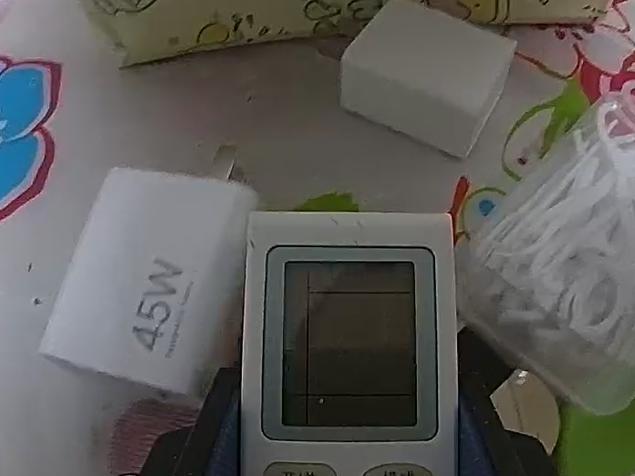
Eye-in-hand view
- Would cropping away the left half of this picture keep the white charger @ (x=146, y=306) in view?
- No
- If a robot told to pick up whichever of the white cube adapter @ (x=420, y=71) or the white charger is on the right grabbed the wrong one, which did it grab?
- The white charger
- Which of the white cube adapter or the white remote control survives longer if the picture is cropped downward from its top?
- The white remote control
